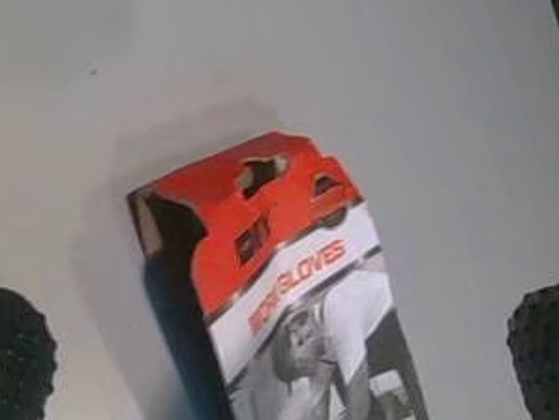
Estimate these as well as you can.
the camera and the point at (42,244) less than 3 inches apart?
No.
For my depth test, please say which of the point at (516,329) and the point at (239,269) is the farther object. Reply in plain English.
The farther one is the point at (239,269).
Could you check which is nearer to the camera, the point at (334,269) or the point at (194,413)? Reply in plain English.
the point at (194,413)
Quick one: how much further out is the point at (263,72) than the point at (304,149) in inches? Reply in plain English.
Looks like 1.1 inches.
